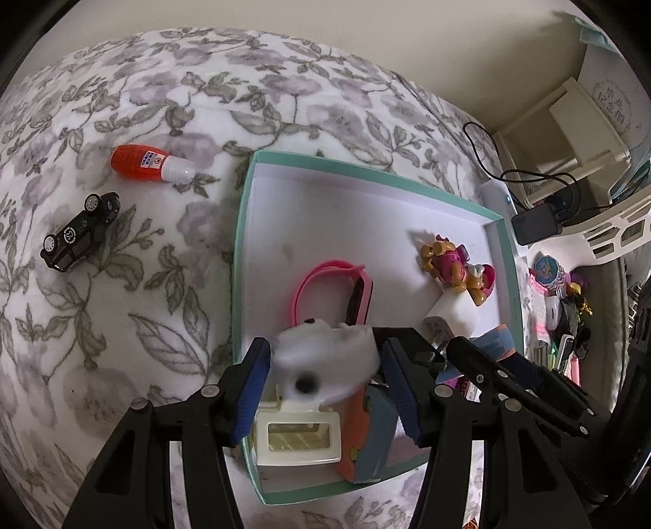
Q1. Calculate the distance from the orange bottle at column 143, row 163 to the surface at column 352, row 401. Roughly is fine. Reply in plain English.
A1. The Euclidean distance from the orange bottle at column 143, row 163 to the surface at column 352, row 401 measures 23 cm.

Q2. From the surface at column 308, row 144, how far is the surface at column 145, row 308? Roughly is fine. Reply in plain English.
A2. The distance from the surface at column 308, row 144 to the surface at column 145, row 308 is 18 cm.

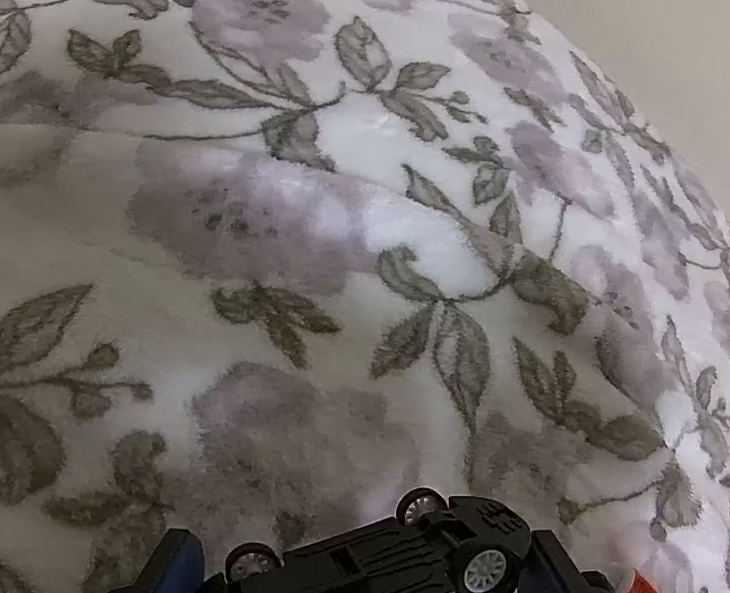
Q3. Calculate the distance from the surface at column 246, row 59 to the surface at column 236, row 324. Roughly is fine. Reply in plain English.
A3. The Euclidean distance from the surface at column 246, row 59 to the surface at column 236, row 324 measures 11 cm.

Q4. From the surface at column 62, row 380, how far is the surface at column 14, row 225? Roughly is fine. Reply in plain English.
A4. The distance from the surface at column 62, row 380 to the surface at column 14, row 225 is 5 cm.

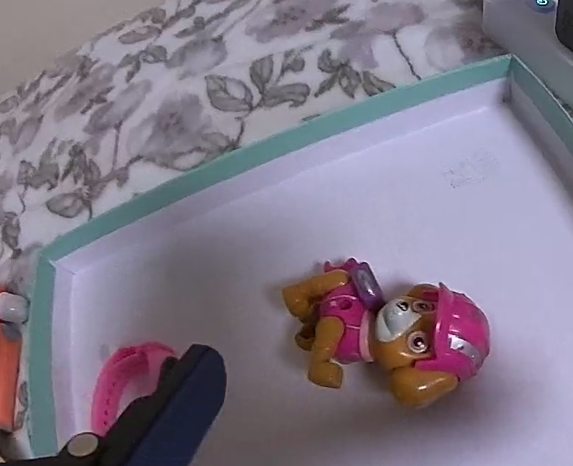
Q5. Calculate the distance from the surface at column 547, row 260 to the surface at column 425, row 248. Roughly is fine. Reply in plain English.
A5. The Euclidean distance from the surface at column 547, row 260 to the surface at column 425, row 248 measures 5 cm.

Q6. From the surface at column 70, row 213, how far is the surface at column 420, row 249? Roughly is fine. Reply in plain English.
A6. The distance from the surface at column 70, row 213 to the surface at column 420, row 249 is 24 cm.

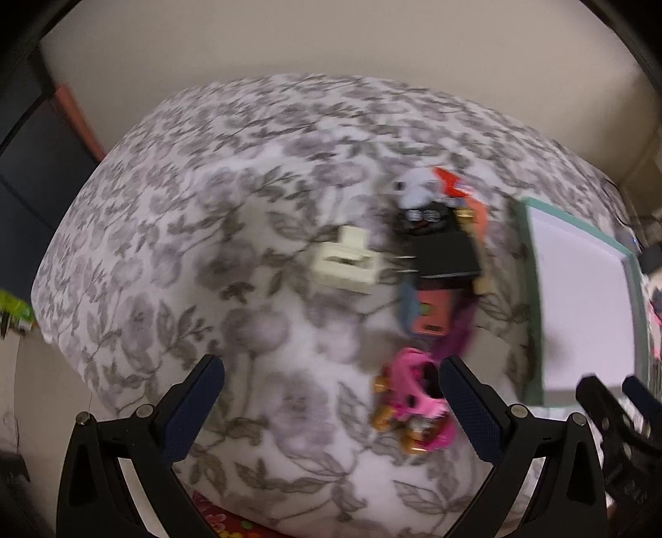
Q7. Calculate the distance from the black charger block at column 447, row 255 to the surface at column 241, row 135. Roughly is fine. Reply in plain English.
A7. The Euclidean distance from the black charger block at column 447, row 255 to the surface at column 241, row 135 measures 34 cm.

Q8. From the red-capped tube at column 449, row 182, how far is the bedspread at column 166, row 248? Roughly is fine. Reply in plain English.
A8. The distance from the red-capped tube at column 449, row 182 to the bedspread at column 166, row 248 is 34 cm.

